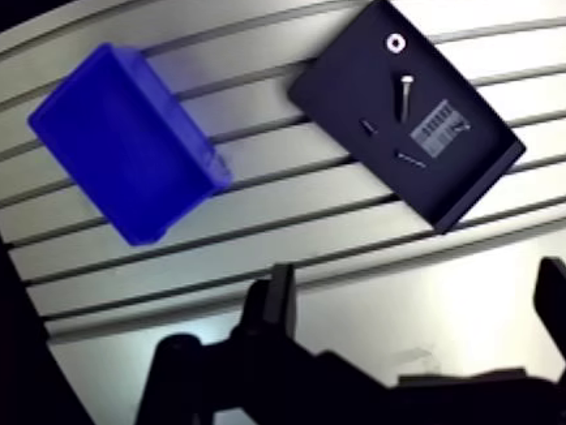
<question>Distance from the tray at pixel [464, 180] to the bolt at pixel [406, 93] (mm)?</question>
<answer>about 114 millimetres</answer>
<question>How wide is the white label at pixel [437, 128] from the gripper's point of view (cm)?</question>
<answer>about 5.1 centimetres</answer>
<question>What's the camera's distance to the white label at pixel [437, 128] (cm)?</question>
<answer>about 47.9 centimetres</answer>
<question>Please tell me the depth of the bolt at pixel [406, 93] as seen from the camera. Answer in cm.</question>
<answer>about 45.2 centimetres</answer>
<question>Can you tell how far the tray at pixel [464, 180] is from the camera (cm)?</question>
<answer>about 50.1 centimetres</answer>
